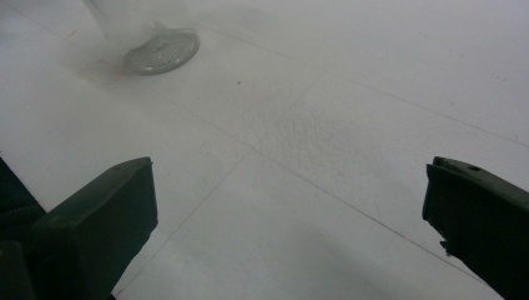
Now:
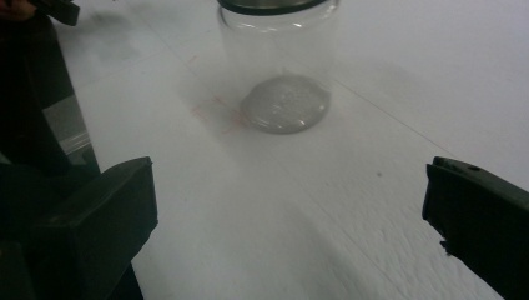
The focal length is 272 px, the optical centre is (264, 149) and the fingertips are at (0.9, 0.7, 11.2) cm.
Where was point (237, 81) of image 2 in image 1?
[117, 42]
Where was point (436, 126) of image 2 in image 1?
[281, 43]
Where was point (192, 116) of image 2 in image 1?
[78, 78]
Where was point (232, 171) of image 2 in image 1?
[120, 110]
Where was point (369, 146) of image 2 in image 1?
[231, 66]
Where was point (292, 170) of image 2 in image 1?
[171, 96]
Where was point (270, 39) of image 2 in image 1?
out of view
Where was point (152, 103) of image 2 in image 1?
[35, 76]
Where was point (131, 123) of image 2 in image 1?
[14, 96]
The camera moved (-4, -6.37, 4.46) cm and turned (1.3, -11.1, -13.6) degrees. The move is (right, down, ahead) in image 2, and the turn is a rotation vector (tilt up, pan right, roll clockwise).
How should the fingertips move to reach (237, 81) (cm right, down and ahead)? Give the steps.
Same point in image 1: (117, 42)
Lens distortion: small
Without the rotation = (117, 42) rotated by (-1.3, 11.1, 13.6) degrees = (205, 33)
Parallax in y = 33 - 81 = -48 px
Pixels from centre = 33 - 149 = -116 px
Depth = (focal length × move down - pixels from centre × move ahead) / parallax = (272 × (-6.37) - (-116) × 4.46) / (-48) = (-1732.64 - (-517.36)) / (-48) = -1215.28 / (-48) = 25.3 cm
Right of the camera = (x - centre x) × depth / focal length = (237 - 264) × 25.3 / 272 = -2.5 cm
Down from the camera = (y - centre y) × depth / focal length = (81 - 149) × 25.3 / 272 = -6.3 cm
Offset = (right, down, depth) - fingertips = (-2.5, -6.3, 25.3) - (0.9, 0.7, 11.2) = (-3.4, -7.0, 14.1) cm
Between the fingers? no
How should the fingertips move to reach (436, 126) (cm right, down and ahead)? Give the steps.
Same point in image 1: (281, 43)
Lens distortion: small
Without the rotation = (281, 43) rotated by (-1.3, 11.1, 13.6) degrees = (359, 59)
Parallax in x = 359 - 436 = -77 px
Pixels from centre = 359 - 264 = 95 px
Depth = (focal length × move right - pixels from centre × move ahead) / parallax = (272 × (-4) - 95 × 4.46) / (-77) = (-1088 - 423.7) / (-77) = -1511.7 / (-77) = 19.6 cm
Right of the camera = (x - centre x) × depth / focal length = (436 - 264) × 19.6 / 272 = 12.4 cm
Down from the camera = (y - centre y) × depth / focal length = (126 - 149) × 19.6 / 272 = -1.7 cm
Offset = (right, down, depth) - fingertips = (12.4, -1.7, 19.6) - (0.9, 0.7, 11.2) = (11.5, -2.4, 8.4) cm
Between the fingers? no
